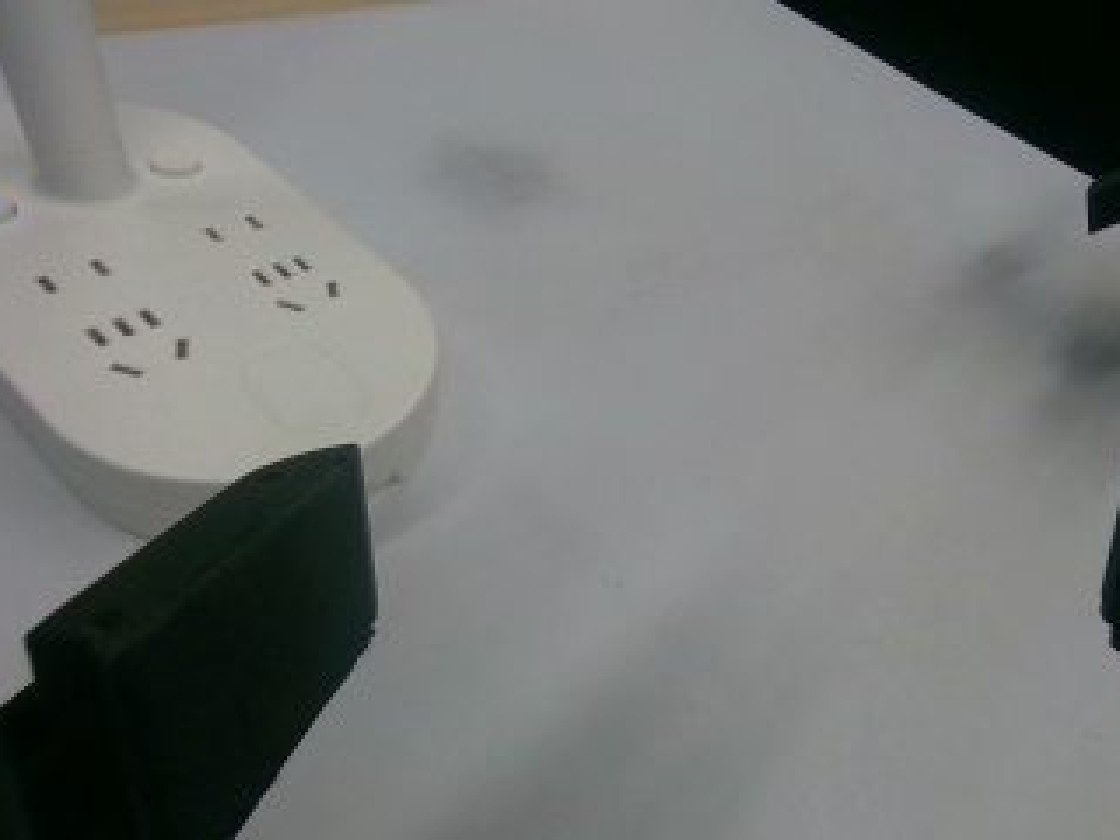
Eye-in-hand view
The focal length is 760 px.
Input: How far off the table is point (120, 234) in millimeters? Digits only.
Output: 31
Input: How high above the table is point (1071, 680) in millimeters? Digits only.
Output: 0
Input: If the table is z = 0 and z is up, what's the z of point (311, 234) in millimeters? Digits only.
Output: 31
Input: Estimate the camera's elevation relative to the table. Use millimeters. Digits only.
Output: 189
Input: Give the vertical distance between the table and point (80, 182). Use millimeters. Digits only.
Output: 39
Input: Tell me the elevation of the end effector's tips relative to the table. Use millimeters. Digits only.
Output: 108
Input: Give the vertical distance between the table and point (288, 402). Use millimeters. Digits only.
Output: 30
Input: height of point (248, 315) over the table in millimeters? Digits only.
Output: 31
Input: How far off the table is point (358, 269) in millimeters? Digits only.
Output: 30
